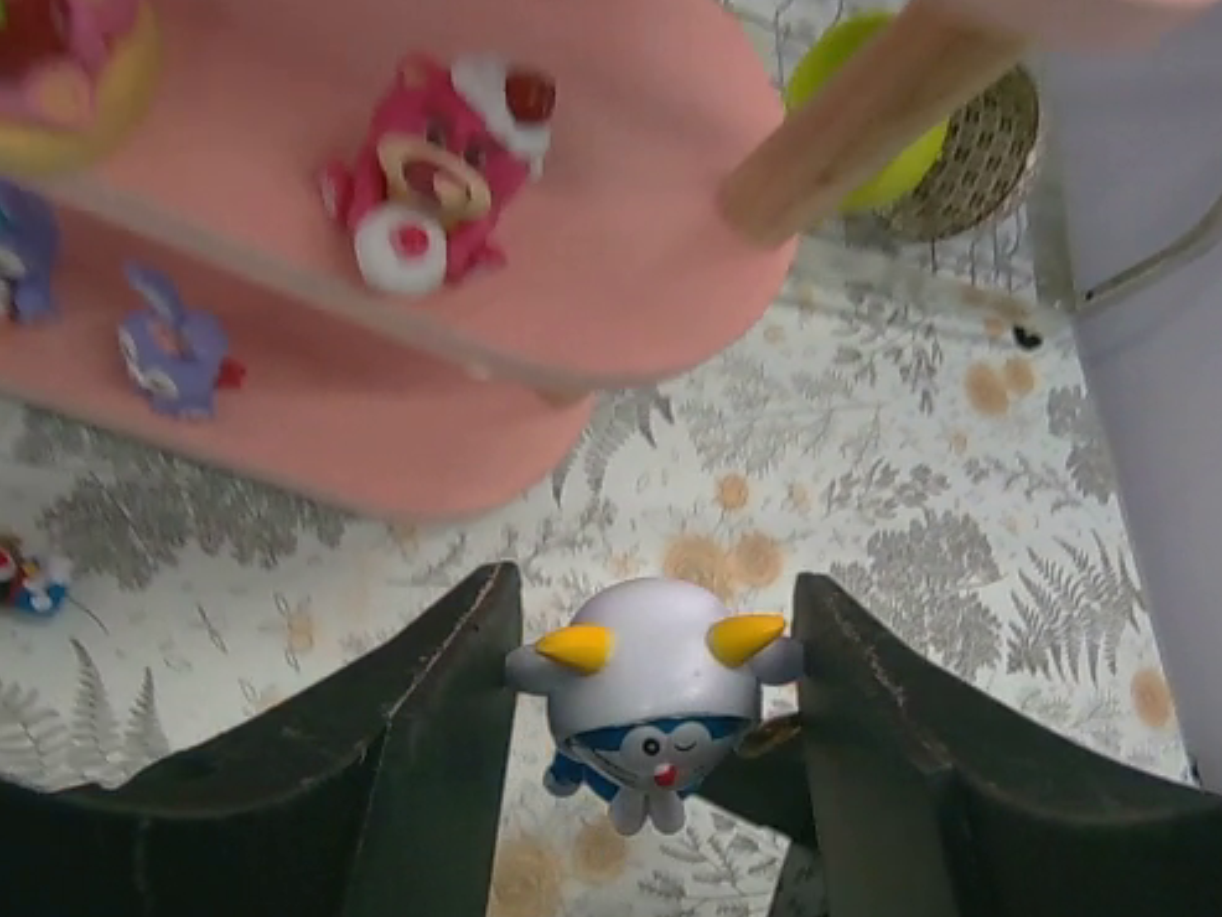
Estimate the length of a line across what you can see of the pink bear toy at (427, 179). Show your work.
Physical size: about 5.8 cm
Opposite edges: (381, 288), (479, 58)
Size in pixels = sqrt((479 - 381)^2 + (288 - 58)^2) = 250 px
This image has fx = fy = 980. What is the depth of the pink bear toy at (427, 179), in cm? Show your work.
Depth = focal length * physical size / size in pixels = 980 * 5.8 / 250 = 22.7 cm
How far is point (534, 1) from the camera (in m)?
0.305
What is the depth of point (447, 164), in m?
0.220
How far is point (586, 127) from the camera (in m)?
0.301
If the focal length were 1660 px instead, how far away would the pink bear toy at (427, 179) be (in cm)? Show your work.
Depth = focal length * physical size / size in pixels = 1660 * 5.8 / 250 = 38.5 cm
